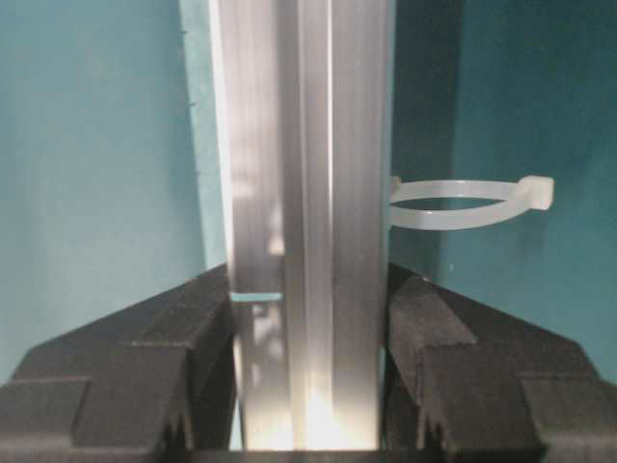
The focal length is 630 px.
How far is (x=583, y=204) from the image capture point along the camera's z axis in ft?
0.625

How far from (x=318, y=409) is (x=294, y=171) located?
1.80 inches

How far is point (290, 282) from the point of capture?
0.113 metres

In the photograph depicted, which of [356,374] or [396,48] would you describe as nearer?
[356,374]

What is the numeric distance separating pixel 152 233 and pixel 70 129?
0.038 m

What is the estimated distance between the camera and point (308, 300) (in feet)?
0.375

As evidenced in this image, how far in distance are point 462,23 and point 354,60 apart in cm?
7.9

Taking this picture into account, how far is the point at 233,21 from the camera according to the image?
4.02 inches

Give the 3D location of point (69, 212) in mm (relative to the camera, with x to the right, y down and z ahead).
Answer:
(-70, -8, 188)

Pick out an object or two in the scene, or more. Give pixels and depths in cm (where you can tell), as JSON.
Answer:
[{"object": "rail", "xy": [309, 145], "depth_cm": 10.7}, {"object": "white looped tie", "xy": [464, 203]}]

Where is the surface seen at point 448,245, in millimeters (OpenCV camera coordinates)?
(45, 2, 195)

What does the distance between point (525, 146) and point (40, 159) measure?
14.1 centimetres

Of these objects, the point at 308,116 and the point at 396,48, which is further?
the point at 396,48

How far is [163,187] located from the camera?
186mm

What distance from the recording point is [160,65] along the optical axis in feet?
0.563

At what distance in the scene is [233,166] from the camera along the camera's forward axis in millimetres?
108

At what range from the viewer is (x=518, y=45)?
0.562ft
